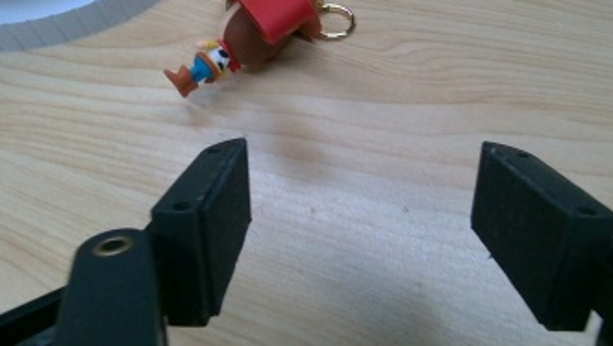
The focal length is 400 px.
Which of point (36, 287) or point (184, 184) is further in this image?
point (36, 287)

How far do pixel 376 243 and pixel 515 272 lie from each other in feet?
0.194

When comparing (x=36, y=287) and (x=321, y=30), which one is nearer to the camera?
(x=36, y=287)

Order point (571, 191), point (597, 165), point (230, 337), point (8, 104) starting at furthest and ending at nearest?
1. point (8, 104)
2. point (597, 165)
3. point (230, 337)
4. point (571, 191)

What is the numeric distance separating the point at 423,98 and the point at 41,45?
0.597 feet

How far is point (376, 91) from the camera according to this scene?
17.3cm

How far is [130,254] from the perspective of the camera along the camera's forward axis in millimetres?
67

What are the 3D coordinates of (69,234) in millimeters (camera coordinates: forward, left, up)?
(147, 84, -21)

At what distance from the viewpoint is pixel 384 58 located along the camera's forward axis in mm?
182

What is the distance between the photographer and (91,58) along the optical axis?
192mm

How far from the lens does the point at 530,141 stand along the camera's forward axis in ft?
0.513

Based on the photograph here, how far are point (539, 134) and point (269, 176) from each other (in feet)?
0.362

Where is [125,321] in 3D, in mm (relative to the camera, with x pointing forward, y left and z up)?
(54, 24, -19)

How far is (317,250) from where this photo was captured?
0.457 ft

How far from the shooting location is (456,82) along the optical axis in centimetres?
17.3

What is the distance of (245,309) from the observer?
0.131m

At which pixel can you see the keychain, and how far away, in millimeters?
[256, 12], 136 millimeters

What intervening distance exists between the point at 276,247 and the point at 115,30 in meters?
0.142
